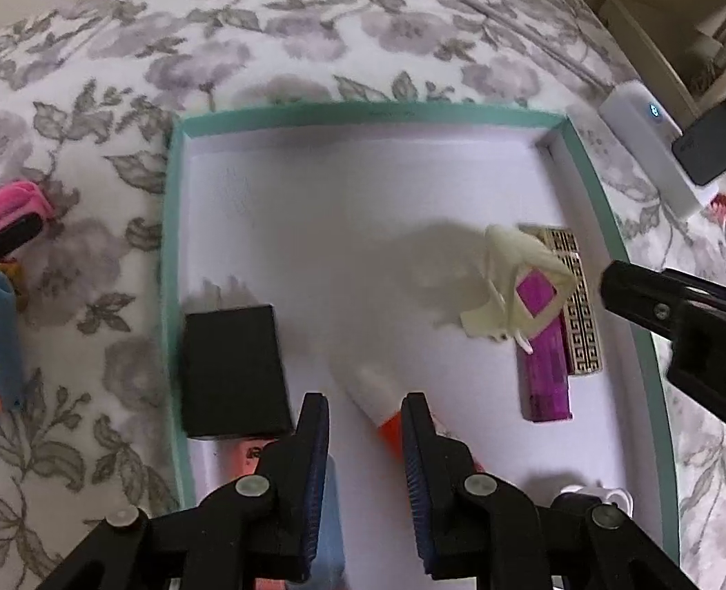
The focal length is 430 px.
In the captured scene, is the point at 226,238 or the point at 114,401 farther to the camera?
the point at 226,238

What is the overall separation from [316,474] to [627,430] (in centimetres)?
19.9

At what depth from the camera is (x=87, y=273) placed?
0.609 ft

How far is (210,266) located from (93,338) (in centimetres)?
7.1

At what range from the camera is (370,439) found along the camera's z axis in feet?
0.59

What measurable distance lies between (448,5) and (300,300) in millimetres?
287

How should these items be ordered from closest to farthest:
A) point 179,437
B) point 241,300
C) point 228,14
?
point 179,437, point 241,300, point 228,14

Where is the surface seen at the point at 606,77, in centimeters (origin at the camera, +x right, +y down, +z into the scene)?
(22.2, -19.8, 30.2)

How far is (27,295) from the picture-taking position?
17.6cm

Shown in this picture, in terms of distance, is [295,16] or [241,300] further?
[295,16]

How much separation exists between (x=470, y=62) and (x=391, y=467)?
0.27 meters

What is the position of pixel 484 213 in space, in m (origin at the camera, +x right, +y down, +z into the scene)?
(0.067, -0.045, 0.225)

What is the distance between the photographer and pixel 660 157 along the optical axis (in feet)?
0.82

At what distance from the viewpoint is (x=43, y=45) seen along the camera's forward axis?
232 millimetres

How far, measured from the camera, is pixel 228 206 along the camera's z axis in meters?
0.20

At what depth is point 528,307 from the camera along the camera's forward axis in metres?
0.17

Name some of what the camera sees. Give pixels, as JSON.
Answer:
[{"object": "pink band", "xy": [3, 220]}]

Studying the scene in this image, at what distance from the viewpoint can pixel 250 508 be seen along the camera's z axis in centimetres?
6.9
